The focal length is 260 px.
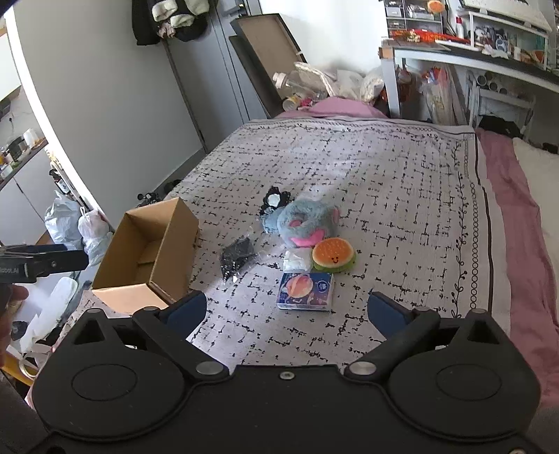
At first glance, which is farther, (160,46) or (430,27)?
(160,46)

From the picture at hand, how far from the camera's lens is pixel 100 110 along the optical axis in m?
1.09

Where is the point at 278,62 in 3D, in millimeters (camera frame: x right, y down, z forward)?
(-33, -739, 977)

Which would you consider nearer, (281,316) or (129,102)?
(281,316)

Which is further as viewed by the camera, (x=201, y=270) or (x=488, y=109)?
(x=488, y=109)

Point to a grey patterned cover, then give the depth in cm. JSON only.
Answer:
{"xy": [367, 168], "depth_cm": 53.7}

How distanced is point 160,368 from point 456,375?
0.235ft

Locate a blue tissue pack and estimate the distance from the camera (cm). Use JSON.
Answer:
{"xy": [306, 292], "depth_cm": 33.9}

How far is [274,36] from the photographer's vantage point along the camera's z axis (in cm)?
96.6

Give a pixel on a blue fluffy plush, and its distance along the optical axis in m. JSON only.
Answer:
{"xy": [307, 222], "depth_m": 0.379}

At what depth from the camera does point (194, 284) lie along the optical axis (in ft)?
1.46

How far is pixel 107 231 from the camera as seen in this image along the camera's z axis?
132.6 cm

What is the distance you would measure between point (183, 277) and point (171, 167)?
149.3 cm

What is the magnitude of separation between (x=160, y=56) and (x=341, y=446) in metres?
1.95

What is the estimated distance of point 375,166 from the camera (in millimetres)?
535

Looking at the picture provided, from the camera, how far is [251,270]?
0.42m

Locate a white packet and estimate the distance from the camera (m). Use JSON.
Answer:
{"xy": [297, 261], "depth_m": 0.377}

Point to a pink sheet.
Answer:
(517, 210)

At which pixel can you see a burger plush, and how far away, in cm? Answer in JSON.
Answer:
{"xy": [334, 255], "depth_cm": 36.4}

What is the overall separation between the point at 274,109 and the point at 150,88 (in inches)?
39.76

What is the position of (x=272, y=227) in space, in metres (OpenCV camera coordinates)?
(-0.024, -0.005, 0.459)

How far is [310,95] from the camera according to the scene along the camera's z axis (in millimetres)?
981

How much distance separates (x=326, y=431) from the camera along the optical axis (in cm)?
3.8
